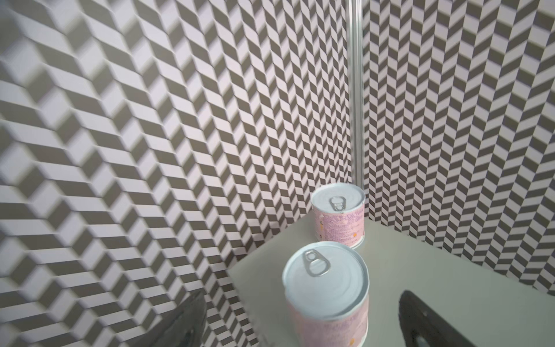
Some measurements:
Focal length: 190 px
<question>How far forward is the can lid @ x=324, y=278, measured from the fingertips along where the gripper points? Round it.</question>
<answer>6 cm</answer>
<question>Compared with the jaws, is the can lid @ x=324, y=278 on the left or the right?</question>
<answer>right</answer>
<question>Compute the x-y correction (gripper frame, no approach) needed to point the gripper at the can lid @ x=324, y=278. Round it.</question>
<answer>right 2 cm; down 5 cm</answer>
